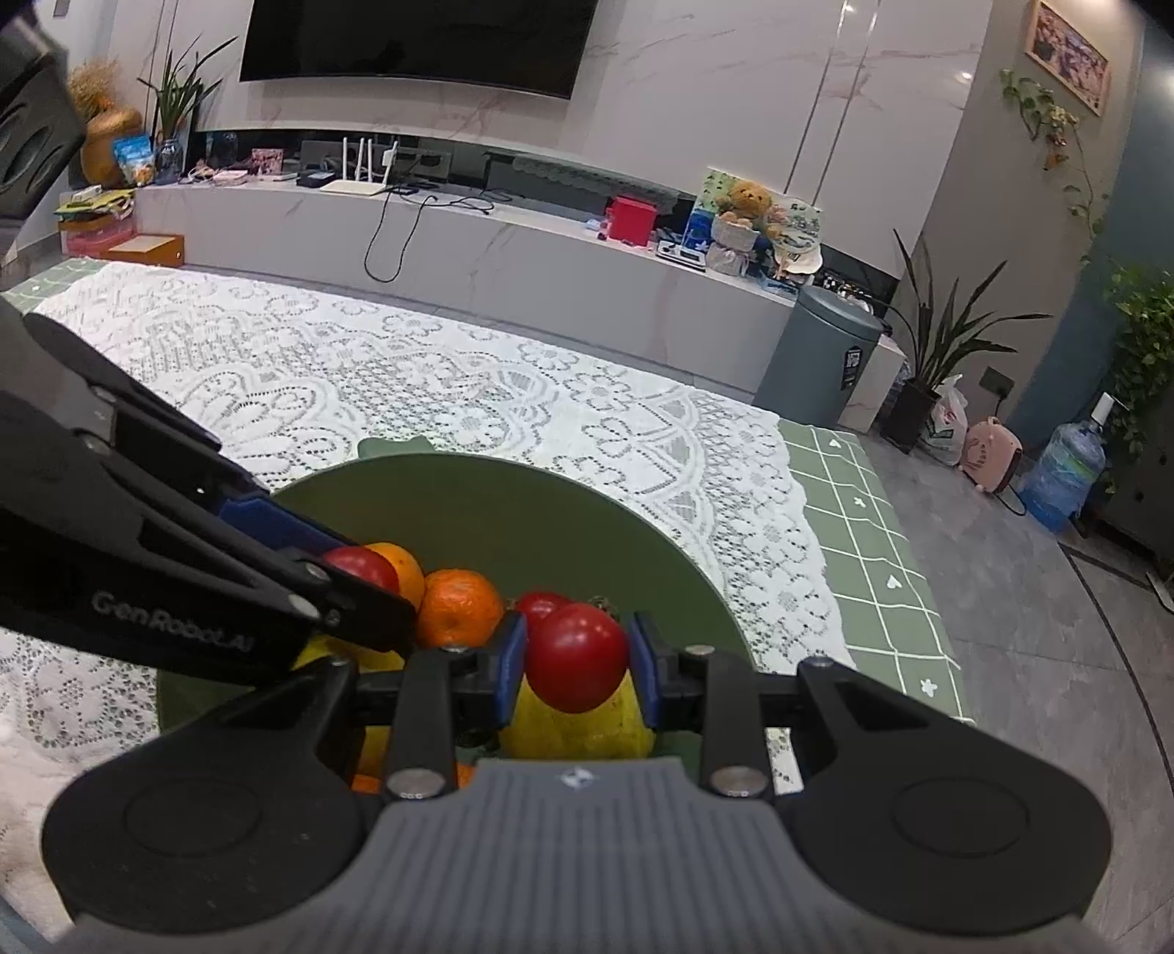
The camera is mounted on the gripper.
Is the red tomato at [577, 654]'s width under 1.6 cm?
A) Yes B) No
B
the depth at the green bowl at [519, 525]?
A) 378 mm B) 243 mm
B
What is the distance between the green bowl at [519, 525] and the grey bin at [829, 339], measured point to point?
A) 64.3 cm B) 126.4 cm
B
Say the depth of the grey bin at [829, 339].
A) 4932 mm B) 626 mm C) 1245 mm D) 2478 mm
C
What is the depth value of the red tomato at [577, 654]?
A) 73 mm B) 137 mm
B
